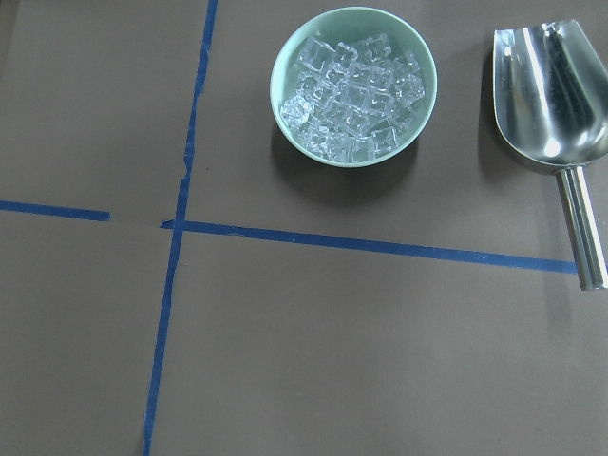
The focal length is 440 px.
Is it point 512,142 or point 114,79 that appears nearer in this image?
point 512,142

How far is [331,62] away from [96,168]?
25.4 cm

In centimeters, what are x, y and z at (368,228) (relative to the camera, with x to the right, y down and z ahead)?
(5.8, 0.2, 40.5)

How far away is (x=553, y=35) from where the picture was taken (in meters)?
0.388

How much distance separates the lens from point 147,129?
17.30 inches

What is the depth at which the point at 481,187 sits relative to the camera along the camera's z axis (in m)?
0.396

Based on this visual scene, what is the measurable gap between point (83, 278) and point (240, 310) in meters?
0.162

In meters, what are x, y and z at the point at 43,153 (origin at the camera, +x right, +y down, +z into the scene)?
(-0.269, -0.075, 0.450)

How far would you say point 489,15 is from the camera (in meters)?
0.411

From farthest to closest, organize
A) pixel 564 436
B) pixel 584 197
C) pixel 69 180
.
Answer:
pixel 69 180 → pixel 564 436 → pixel 584 197

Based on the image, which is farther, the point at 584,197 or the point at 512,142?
the point at 512,142

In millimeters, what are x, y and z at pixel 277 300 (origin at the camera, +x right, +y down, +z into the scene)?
(-25, 69, 408)

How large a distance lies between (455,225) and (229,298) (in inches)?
8.60

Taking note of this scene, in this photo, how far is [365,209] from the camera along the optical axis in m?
0.407

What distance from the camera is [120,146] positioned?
1.447 feet

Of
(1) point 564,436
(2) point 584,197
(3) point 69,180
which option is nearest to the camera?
(2) point 584,197

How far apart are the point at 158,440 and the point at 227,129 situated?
301mm

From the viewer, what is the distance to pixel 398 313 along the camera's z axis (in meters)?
0.394

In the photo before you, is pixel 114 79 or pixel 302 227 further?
pixel 114 79

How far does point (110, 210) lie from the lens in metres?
0.436

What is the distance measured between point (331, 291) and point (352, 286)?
0.020 m

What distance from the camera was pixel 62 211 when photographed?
441 millimetres

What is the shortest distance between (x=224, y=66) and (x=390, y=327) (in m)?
0.298
